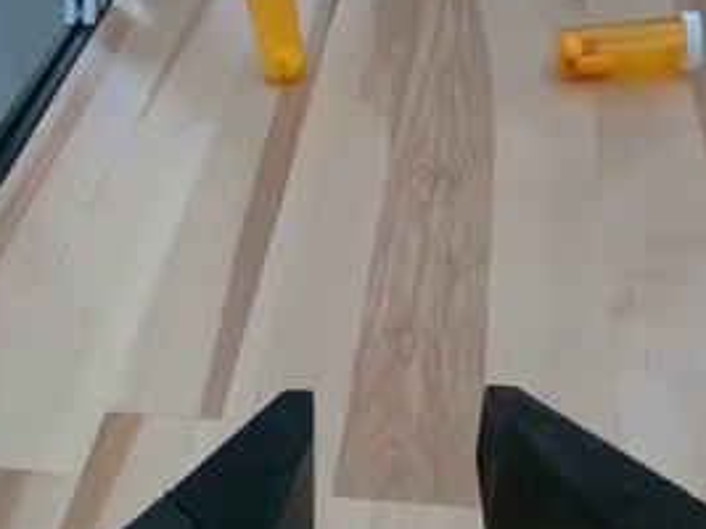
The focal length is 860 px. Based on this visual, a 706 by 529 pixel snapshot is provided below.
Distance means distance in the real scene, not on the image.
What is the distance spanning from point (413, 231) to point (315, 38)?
0.543 feet

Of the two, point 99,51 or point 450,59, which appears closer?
point 450,59

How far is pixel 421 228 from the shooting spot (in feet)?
1.17

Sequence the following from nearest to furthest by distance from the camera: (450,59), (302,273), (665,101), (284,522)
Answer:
1. (284,522)
2. (302,273)
3. (665,101)
4. (450,59)

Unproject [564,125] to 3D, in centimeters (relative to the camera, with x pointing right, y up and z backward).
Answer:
(9.5, 6.3, -39.3)

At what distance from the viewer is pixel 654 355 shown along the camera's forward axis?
0.985ft

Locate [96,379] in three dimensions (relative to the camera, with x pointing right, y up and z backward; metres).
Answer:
(-0.098, -0.044, -0.321)

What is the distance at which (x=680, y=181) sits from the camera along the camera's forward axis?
36.0cm

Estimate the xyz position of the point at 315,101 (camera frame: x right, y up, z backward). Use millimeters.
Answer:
(-19, 81, -430)

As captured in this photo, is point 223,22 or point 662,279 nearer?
point 662,279

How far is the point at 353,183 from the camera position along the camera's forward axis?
0.38 meters

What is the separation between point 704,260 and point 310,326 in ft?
0.50

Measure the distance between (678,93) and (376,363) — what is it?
20.2 centimetres

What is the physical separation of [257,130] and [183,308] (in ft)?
0.38

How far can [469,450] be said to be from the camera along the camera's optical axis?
0.28 metres

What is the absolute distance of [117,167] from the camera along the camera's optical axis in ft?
1.35

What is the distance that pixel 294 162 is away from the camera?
15.67 inches

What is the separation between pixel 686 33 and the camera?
39.5 cm

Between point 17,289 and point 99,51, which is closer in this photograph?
point 17,289

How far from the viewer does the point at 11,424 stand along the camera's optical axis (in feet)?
1.02

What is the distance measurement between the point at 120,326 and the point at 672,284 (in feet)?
0.70

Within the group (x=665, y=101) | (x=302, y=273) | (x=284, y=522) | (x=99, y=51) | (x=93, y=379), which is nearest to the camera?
(x=284, y=522)

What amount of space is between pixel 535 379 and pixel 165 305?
148 mm
